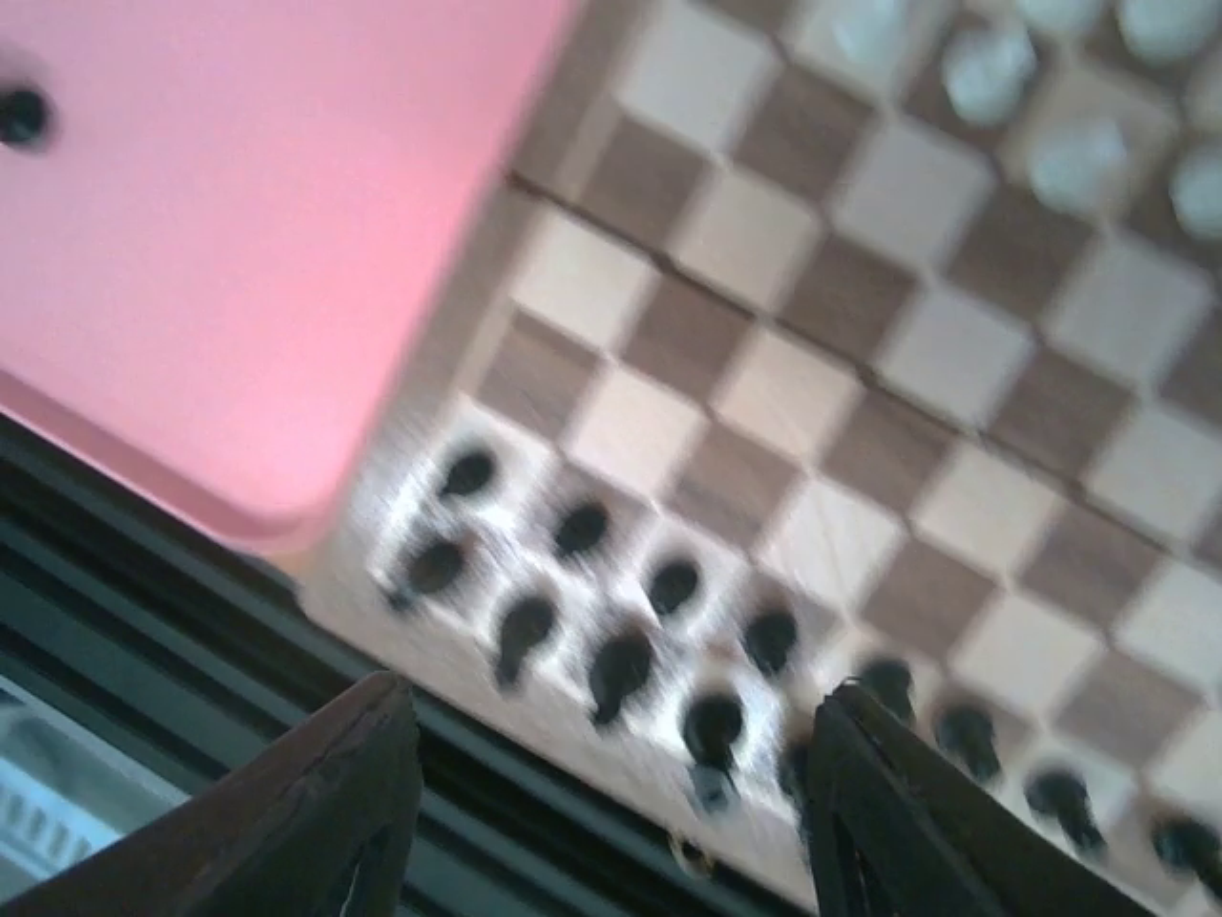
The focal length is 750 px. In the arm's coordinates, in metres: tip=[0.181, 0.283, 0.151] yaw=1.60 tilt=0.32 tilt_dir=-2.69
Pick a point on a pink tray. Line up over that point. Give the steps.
Pink tray: pixel (231, 230)
Spot straight below the gripper: (678, 514)
Gap right in the picture ≈ -0.144 m
Gap up in the picture ≈ 0.081 m
Picture right, in the arm's axes = (cos(yaw), sin(yaw)) = (cos(1.60), sin(1.60)) = (-0.029, 1.000)
Picture up, in the arm's axes = (-sin(yaw), cos(yaw)) = (-1.000, -0.029)
Move = gap right × picture right + gap up × picture up = -0.144 × (-0.029, 1.000) + 0.081 × (-1.000, -0.029) = (-0.077, -0.146) m
New position = tip + move = (0.181, 0.283) + (-0.077, -0.146) = (0.104, 0.137) m
Length of the move = √((-0.077)² + (-0.146)²) = 0.165 m
Lined up before moving (within 0.02 m)? 0.165 ≥ 0.02, so no
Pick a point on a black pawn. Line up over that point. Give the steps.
Black pawn: pixel (527, 621)
Spot straight below the gripper: (678, 514)
Gap right in the picture ≈ -0.043 m
Gap up in the picture ≈ -0.033 m
Picture right, in the arm's axes = (cos(yaw), sin(yaw)) = (cos(1.60), sin(1.60)) = (-0.029, 1.000)
Picture up, in the arm's axes = (-sin(yaw), cos(yaw)) = (-1.000, -0.029)
Move = gap right × picture right + gap up × picture up = -0.043 × (-0.029, 1.000) + (-0.033) × (-1.000, -0.029) = (0.034, -0.042) m
New position = tip + move = (0.181, 0.283) + (0.034, -0.042) = (0.215, 0.241) m
Length of the move = √(0.034² + (-0.042)²) = 0.054 m
Lined up before moving (within 0.02 m)? 0.054 ≥ 0.02, so no
